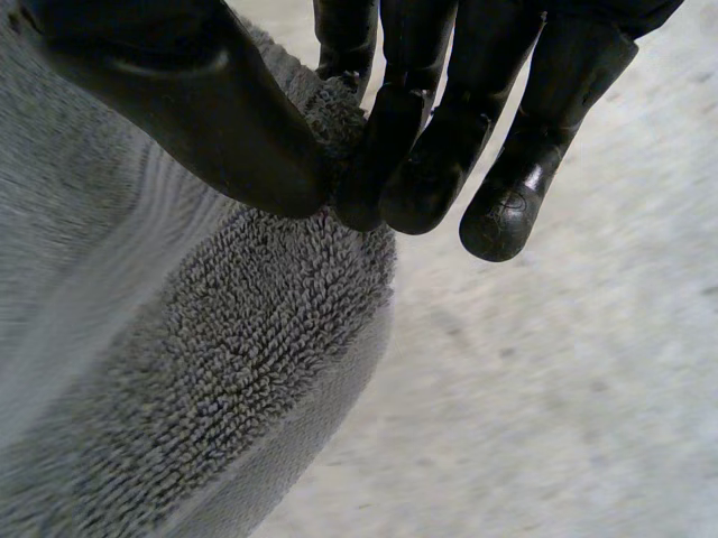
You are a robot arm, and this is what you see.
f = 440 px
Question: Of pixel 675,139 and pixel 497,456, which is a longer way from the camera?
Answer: Pixel 675,139

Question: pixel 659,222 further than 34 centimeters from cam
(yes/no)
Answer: Yes

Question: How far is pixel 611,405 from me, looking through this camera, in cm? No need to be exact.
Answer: 51 centimeters

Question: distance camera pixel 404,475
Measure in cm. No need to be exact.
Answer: 47 centimeters

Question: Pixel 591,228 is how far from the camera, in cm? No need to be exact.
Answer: 55 centimeters

